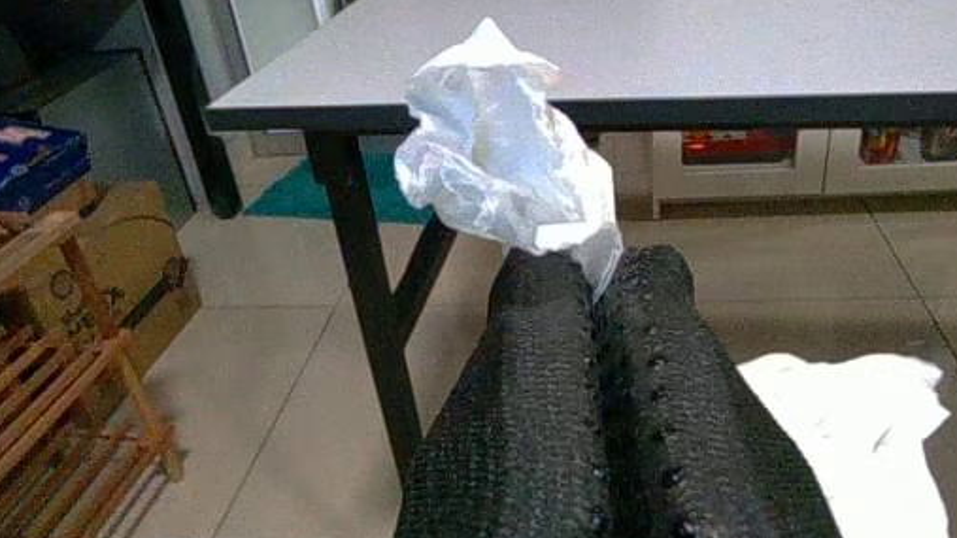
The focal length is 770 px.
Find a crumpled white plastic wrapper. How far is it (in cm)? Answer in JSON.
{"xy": [503, 157], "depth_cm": 9.5}
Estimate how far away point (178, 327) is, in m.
1.421
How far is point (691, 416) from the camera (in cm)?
6.4
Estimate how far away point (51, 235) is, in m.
0.902
